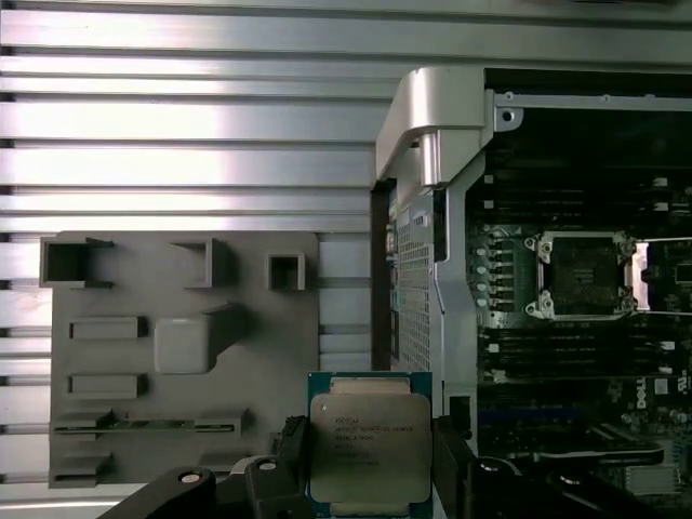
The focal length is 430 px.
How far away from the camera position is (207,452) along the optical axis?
35.1 cm

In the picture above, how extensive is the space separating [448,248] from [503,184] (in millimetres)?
173

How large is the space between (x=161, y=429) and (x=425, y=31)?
401mm

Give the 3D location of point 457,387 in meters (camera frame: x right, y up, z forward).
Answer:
(0.053, -0.057, 0.201)

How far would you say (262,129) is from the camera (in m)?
0.368

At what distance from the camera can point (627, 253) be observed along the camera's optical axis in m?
0.359

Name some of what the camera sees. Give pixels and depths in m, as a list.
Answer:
- fixture plate (185, 358): 0.217 m
- cpu (370, 434): 0.151 m
- case wall (427, 216): 0.220 m
- socket (584, 276): 0.360 m

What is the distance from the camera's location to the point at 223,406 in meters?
0.353

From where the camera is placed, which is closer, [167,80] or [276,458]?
[276,458]

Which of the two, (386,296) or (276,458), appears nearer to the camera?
(276,458)

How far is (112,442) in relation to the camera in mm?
347

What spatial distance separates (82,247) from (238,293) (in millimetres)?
132

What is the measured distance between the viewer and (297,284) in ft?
1.147

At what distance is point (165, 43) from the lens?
0.366 metres

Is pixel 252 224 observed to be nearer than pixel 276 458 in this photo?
No

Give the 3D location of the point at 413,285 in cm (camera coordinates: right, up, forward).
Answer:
(4.3, -1.3, 26.7)

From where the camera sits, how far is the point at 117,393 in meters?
0.337

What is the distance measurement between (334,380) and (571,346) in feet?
0.908
